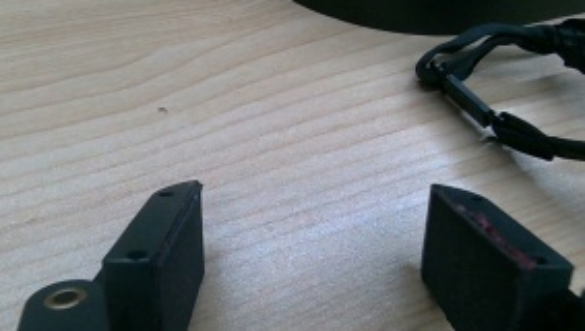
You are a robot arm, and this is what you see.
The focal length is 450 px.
Query: What's the depth of the point at <127, 87> in this frame? Roughly is fine.
Result: Roughly 137 mm.
Query: the depth at the strap at <557, 139>? Roughly is fine.
Result: Roughly 119 mm.
Query: Quick one: depth of the point at <524, 193>? Roughly is fine.
Result: Roughly 121 mm.
Query: Can you tell how far the point at <255, 224> is from the camera? Roughly is fine.
Result: Roughly 113 mm.
Query: The point at <416, 207> vs the point at <546, 110>: is the first one nearer the camera?
Result: Yes.
Query: What's nearer the camera in this picture, the point at <172, 245> or the point at <319, 139>?
Result: The point at <172, 245>.
Query: Checking: how far is the strap at <557, 139> from the point at <546, 110>? Roughly is fine.
Result: Roughly 24 mm.
